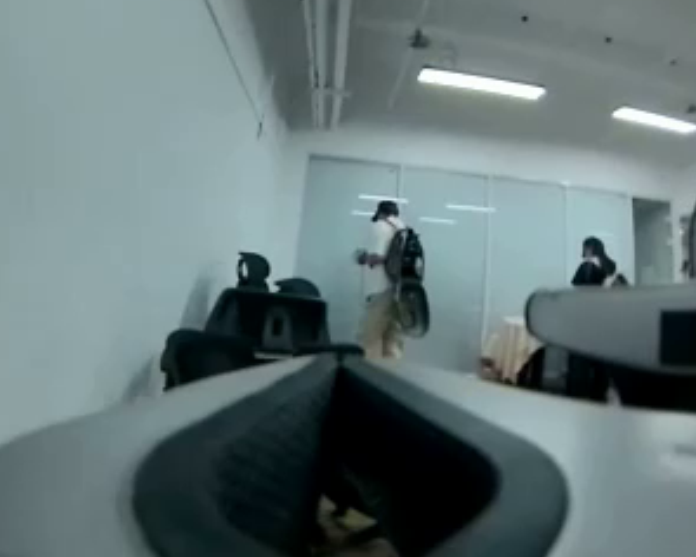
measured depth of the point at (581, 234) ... 160.2 inches
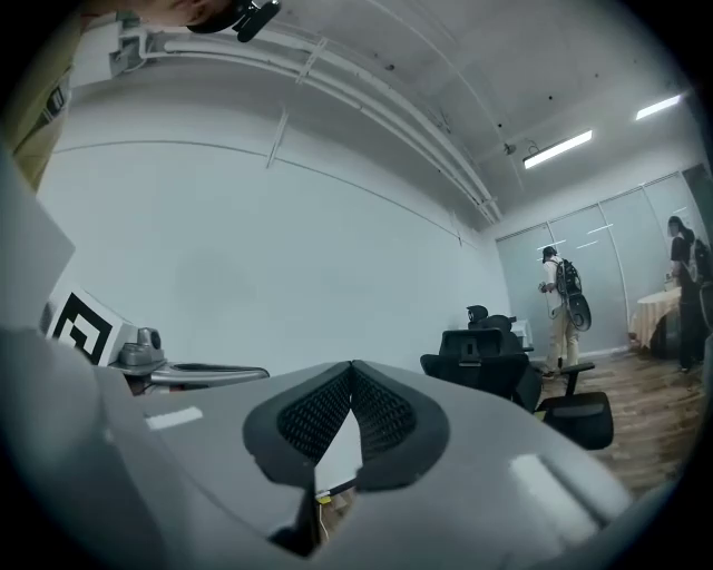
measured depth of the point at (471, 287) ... 79.4 inches
